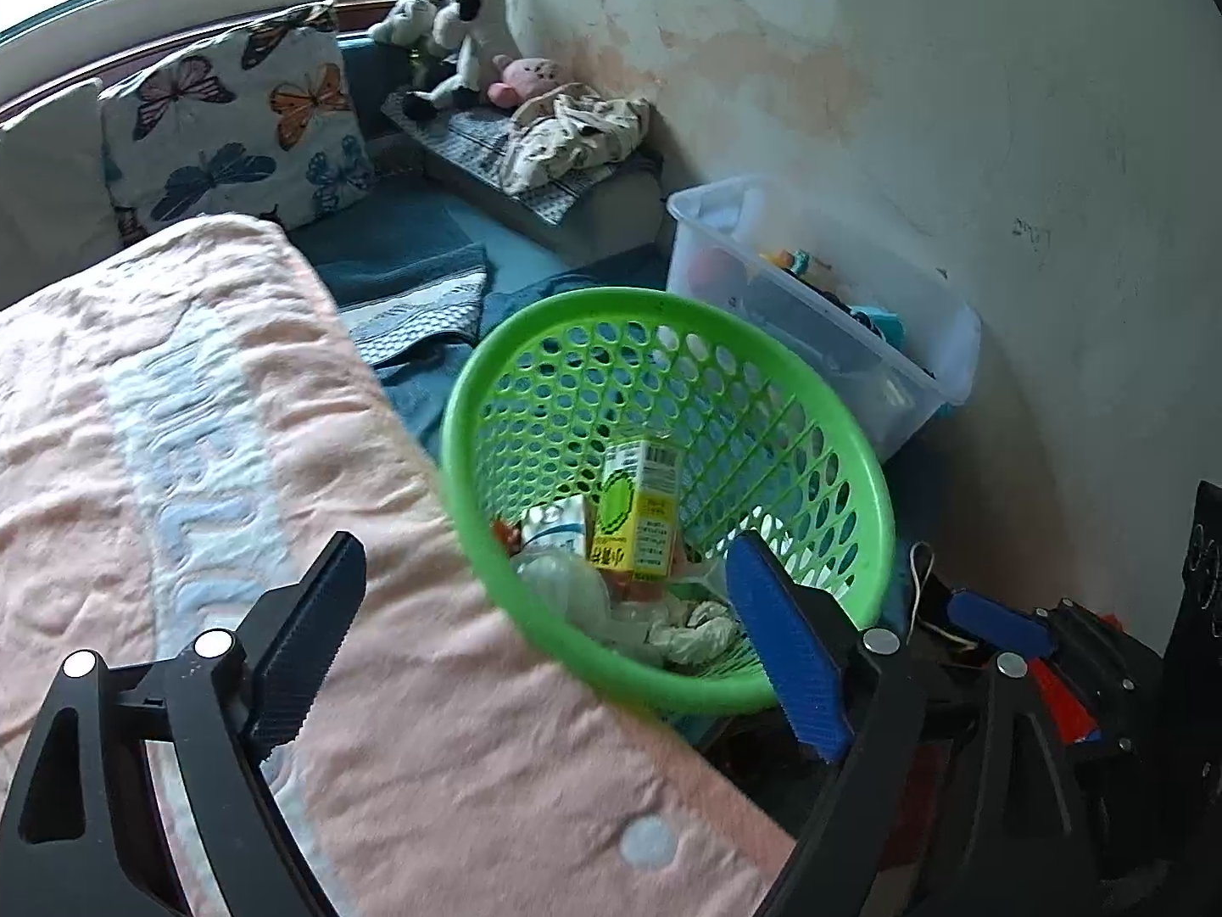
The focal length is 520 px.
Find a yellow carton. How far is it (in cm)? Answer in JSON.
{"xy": [639, 509], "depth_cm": 35.8}
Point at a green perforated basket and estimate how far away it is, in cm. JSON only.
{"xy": [814, 405], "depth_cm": 33.0}
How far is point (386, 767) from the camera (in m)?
0.151
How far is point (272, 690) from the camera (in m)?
0.065
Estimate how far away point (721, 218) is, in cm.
73.1
